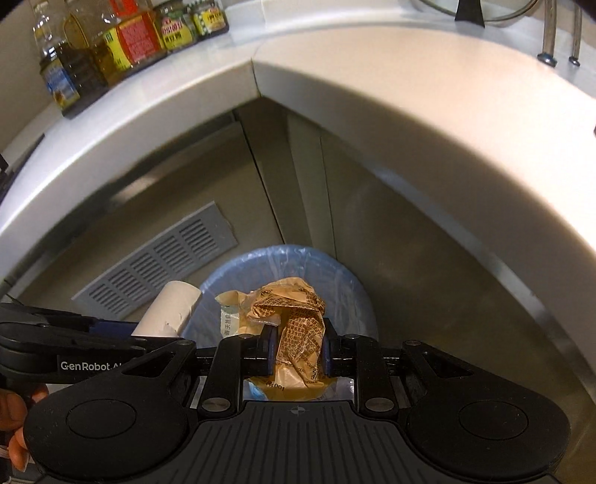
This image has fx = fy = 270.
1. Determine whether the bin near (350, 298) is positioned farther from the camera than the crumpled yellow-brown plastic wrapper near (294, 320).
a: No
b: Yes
b
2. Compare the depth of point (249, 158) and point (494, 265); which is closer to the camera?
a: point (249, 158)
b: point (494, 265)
b
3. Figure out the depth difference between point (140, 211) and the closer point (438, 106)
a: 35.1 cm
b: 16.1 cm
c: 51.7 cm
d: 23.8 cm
b
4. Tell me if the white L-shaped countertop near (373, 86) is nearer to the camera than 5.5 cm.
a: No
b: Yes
a
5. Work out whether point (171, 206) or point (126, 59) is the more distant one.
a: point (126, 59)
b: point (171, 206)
a
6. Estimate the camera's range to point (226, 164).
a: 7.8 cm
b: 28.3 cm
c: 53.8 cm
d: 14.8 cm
b
